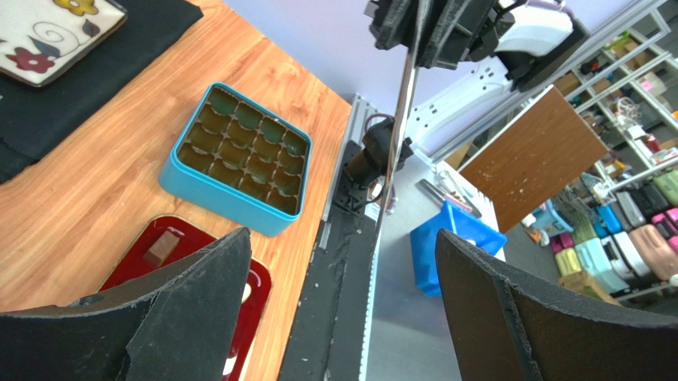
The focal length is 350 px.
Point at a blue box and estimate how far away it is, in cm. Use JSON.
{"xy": [265, 176], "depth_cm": 50.0}
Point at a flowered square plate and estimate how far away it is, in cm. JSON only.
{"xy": [53, 29], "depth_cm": 43.2}
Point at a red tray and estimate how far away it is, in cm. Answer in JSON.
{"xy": [133, 268], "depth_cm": 36.3}
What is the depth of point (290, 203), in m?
0.497
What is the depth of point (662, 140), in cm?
373.7
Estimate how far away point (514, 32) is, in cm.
40.6
